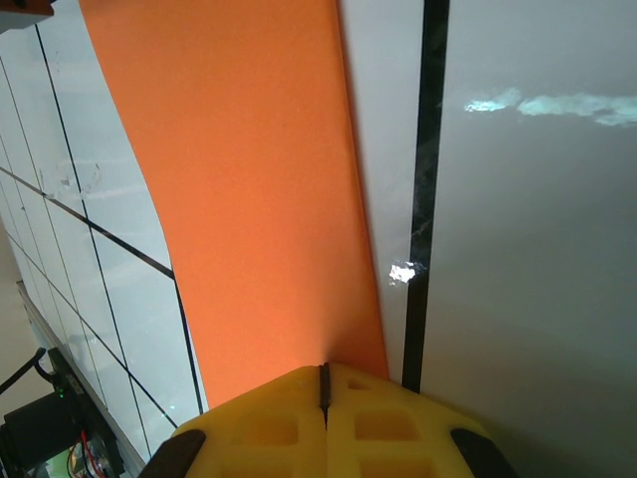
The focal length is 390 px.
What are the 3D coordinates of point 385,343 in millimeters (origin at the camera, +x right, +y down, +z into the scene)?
(14, 20, 79)

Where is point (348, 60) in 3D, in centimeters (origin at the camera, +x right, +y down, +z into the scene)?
(0.5, -3.0, 6.5)

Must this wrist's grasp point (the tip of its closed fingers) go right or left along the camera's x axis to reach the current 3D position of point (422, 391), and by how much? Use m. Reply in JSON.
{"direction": "right", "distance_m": 0.018}

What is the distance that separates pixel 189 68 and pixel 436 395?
91 millimetres

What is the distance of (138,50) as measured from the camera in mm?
111

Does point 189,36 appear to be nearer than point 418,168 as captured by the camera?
No

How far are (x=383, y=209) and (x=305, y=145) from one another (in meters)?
0.020

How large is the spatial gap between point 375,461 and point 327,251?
0.038 meters

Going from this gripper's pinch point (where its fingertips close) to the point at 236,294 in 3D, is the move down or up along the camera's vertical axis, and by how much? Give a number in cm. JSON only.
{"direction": "up", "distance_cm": 2.0}

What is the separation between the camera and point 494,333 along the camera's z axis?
0.201 ft

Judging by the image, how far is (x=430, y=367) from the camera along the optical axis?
73 millimetres

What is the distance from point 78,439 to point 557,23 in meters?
0.525

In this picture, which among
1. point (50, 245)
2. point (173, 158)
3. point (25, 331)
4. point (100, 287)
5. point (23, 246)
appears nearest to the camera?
point (173, 158)

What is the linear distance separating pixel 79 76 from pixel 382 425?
0.563 feet

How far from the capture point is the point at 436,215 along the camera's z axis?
0.205ft

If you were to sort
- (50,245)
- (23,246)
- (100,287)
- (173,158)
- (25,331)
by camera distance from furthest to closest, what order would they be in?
(25,331)
(23,246)
(50,245)
(100,287)
(173,158)

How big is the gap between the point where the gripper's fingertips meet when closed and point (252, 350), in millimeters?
32

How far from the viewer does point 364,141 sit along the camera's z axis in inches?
2.68

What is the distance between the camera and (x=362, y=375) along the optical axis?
83mm

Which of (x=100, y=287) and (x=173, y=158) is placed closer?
(x=173, y=158)

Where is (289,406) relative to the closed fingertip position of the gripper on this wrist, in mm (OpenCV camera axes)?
(-7, -5, -22)

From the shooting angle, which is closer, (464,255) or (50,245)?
(464,255)

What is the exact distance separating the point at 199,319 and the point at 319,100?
9.6 centimetres

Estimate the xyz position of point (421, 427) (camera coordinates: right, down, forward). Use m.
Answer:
(0.017, 0.030, 0.064)

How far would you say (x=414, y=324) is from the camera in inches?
2.85

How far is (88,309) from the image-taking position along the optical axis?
282 mm

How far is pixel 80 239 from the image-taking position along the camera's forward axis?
23.7 cm
